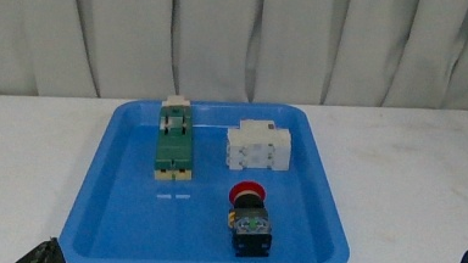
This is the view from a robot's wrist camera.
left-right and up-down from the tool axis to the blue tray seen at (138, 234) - 8.0 cm left and 25.7 cm down
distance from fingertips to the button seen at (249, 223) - 36.4 cm
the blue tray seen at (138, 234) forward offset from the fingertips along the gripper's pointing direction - 30.4 cm
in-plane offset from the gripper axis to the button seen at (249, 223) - 2.9 cm right and 22.6 cm down
